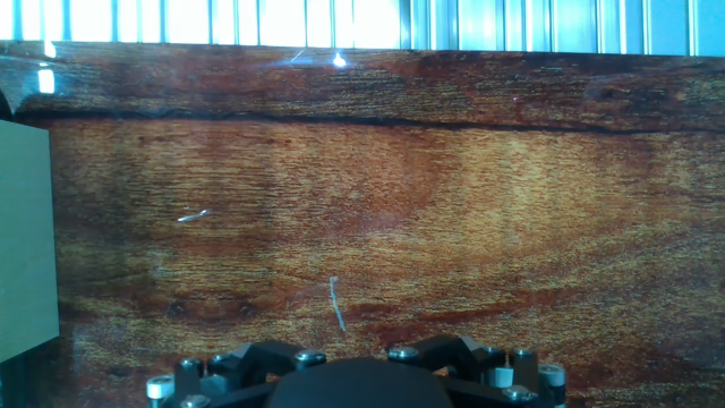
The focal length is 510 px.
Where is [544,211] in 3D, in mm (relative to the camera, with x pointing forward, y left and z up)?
(427, -149, -10)

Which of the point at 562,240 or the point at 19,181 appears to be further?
the point at 562,240

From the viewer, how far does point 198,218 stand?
0.421 m

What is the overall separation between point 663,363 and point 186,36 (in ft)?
1.571

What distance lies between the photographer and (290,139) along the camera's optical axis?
422 millimetres

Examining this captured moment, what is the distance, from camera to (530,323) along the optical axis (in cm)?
42.7

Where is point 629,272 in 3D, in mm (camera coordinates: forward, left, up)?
(429, -220, -61)

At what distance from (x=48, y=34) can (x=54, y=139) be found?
0.284 ft

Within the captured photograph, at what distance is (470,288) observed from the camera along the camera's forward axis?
16.76 inches

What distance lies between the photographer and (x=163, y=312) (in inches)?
16.52

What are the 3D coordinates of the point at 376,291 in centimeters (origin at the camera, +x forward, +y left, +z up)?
(42.4, -0.9, -7.7)

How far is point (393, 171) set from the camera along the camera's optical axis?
1.392 ft

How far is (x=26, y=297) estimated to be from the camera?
377mm

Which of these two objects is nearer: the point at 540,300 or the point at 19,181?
the point at 19,181

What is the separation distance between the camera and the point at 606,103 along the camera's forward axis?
1.407 feet

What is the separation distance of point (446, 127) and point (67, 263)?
1.081ft

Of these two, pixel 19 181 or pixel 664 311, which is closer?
pixel 19 181

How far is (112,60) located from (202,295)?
20.5cm

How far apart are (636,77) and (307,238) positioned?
30.5 cm

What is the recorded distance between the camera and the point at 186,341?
420 mm

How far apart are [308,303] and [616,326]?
257 millimetres
